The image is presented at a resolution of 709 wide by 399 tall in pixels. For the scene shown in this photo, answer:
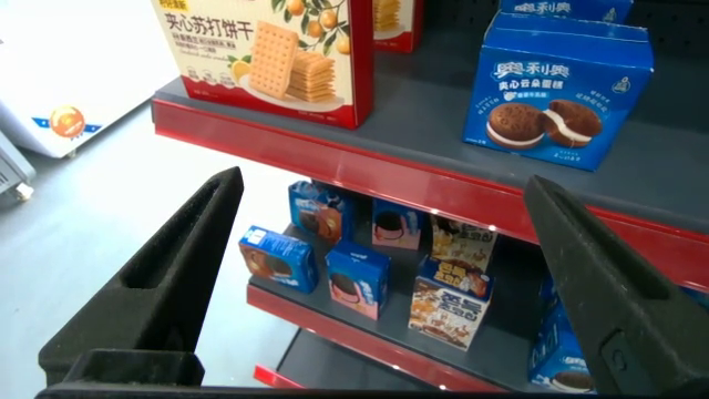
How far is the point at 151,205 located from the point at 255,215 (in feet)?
1.44

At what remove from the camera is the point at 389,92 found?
402 millimetres

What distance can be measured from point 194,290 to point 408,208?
1.953ft

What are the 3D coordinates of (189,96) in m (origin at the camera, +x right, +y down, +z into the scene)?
(-0.185, -0.118, 0.407)

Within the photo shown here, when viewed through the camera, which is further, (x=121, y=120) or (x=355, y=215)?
(x=121, y=120)

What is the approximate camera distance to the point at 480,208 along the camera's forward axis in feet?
1.02

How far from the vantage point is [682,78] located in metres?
0.40

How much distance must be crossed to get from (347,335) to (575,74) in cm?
54.2

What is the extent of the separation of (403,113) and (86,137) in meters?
1.95

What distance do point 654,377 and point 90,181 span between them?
1945 millimetres

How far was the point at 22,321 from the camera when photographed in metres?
1.16

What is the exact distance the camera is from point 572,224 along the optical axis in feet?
0.33

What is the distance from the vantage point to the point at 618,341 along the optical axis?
81 millimetres

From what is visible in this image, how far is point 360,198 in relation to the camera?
31.09 inches

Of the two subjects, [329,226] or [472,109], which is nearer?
[472,109]

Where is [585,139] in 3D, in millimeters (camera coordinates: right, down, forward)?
(183, -50, 288)

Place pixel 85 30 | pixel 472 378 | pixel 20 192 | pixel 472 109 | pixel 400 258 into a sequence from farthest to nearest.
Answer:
pixel 85 30 → pixel 20 192 → pixel 400 258 → pixel 472 378 → pixel 472 109

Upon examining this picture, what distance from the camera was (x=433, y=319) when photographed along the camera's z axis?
23.01 inches

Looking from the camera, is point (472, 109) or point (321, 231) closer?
point (472, 109)

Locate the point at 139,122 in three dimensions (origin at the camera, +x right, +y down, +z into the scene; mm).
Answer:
(-1099, -407, 1846)

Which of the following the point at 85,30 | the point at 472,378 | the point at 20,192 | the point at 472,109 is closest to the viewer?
the point at 472,109

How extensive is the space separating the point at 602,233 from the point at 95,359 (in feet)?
0.39

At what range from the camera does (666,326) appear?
0.07m
